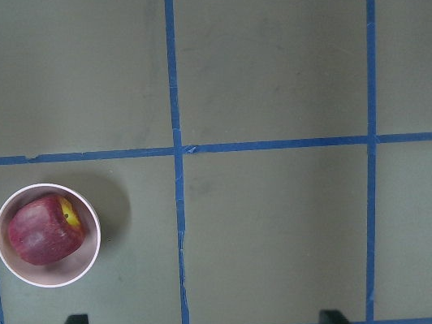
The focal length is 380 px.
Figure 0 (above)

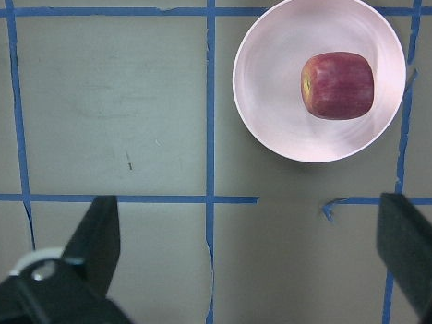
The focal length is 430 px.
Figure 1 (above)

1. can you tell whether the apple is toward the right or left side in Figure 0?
left
